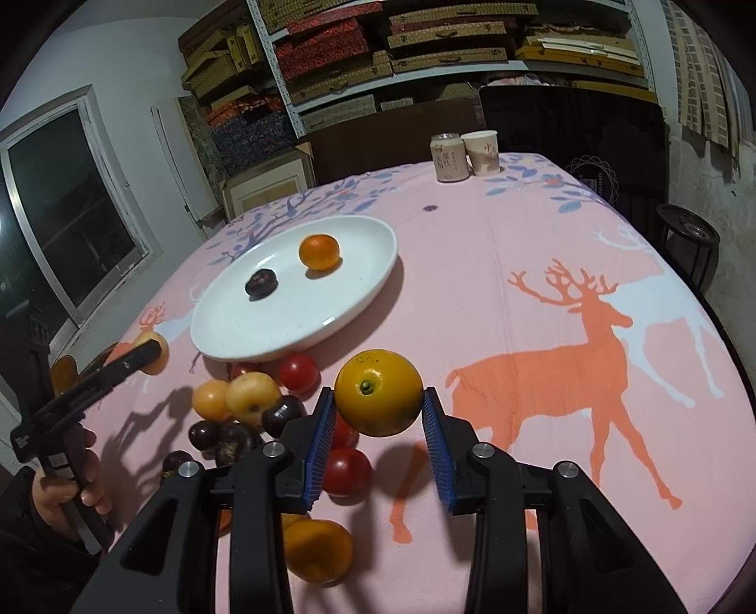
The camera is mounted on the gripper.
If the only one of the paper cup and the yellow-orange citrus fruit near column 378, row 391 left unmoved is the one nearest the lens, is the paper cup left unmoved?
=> no
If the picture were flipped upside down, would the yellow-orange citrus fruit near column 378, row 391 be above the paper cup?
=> yes
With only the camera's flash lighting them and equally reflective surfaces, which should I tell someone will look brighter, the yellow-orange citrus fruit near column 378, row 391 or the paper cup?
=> the yellow-orange citrus fruit
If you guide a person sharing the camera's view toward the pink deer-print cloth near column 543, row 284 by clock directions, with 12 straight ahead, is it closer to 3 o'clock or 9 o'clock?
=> 3 o'clock
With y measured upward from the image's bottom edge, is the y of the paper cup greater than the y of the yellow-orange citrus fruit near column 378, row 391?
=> yes
